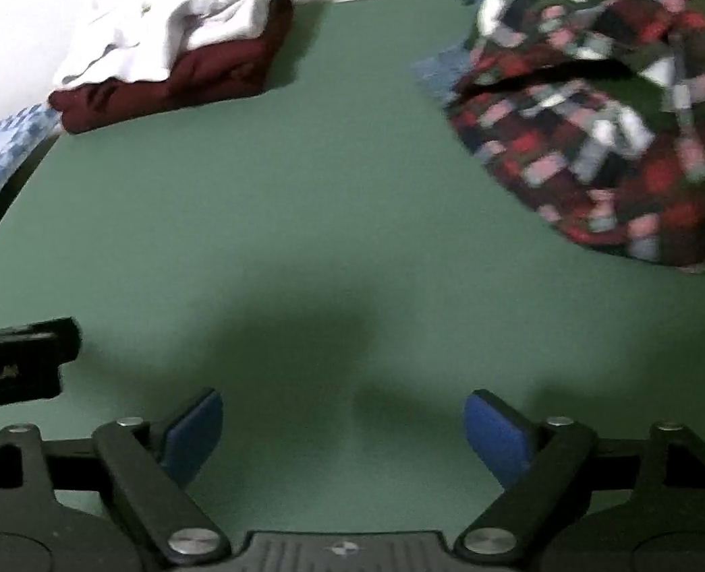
**Which one is less deep in the scene, point [98, 381] or point [651, 32]?**
Point [651, 32].

**Which is nearer to us in this shot, point [504, 342] or point [95, 177]?**
That would be point [504, 342].

**Can you tell how far point [133, 202] is from the camera? (Unit: inches)**
Maybe 14.7 inches.

